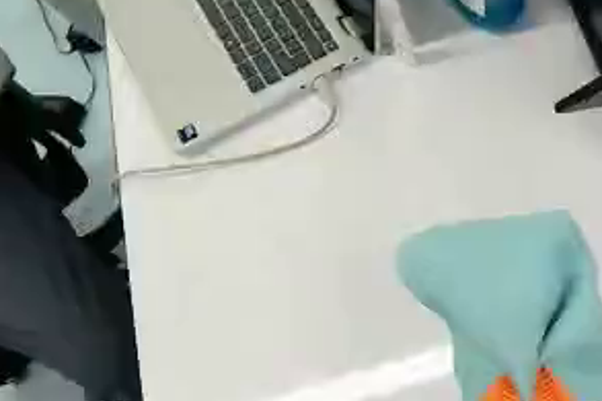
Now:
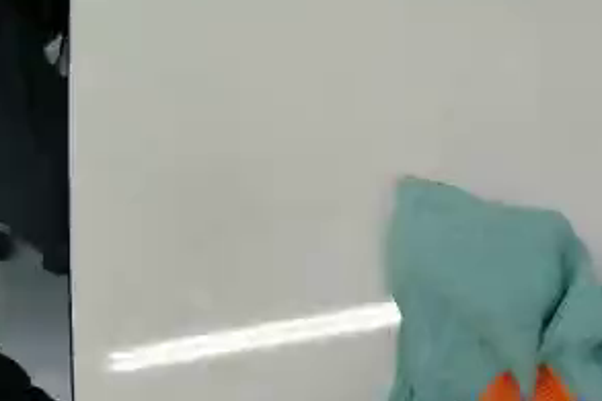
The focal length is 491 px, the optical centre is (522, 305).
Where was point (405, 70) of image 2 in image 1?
[344, 268]
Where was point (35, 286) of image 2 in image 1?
out of view
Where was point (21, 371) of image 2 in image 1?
out of view
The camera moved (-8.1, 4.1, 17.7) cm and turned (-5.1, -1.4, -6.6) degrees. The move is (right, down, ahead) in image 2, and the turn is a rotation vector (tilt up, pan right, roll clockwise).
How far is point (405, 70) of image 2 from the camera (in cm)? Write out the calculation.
Match in image 1: (344, 268)
Lens distortion: small
Without the rotation = (344, 268) rotated by (5.1, 1.4, 6.6) degrees = (363, 205)
Parallax in y = 205 - 70 = 135 px
Pixels from centre = 205 - 305 = -100 px
Depth = (focal length * move down - pixels from centre * move ahead) / parallax = (491 * 4.1 - (-100) * 17.7) / 135 = (2013.1 - (-1770)) / 135 = 3783.1 / 135 = 28.0 cm
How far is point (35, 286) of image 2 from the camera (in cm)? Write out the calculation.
Match in image 1: out of view, so can't triangulate
Estimated depth: about 108.0 cm
